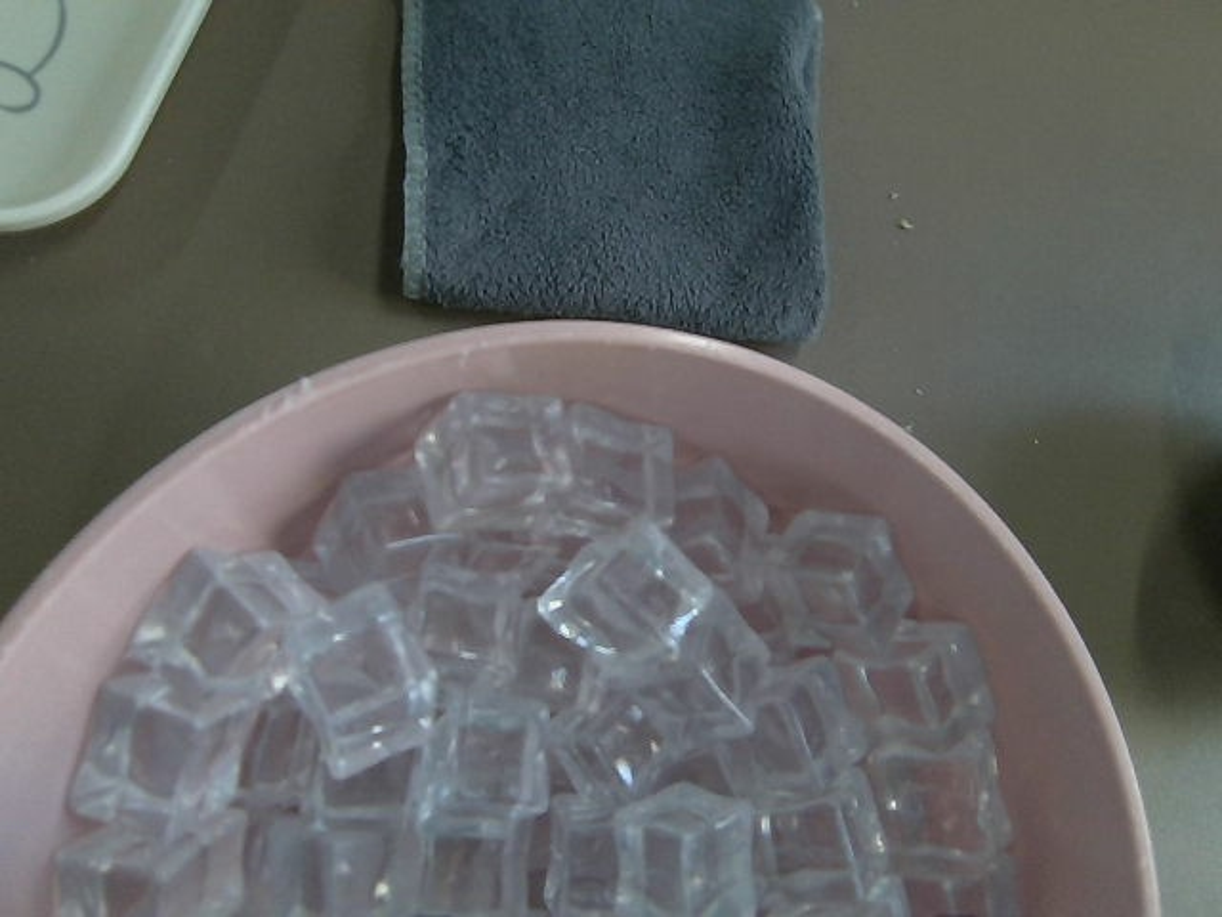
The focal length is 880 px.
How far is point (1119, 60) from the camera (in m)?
0.328
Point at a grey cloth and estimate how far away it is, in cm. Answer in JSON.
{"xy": [613, 153], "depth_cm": 25.5}
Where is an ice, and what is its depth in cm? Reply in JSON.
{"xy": [680, 839], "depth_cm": 17.2}
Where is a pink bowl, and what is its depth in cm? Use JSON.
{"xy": [249, 486], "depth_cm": 14.7}
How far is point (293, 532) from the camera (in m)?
0.173
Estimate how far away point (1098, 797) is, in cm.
17.0
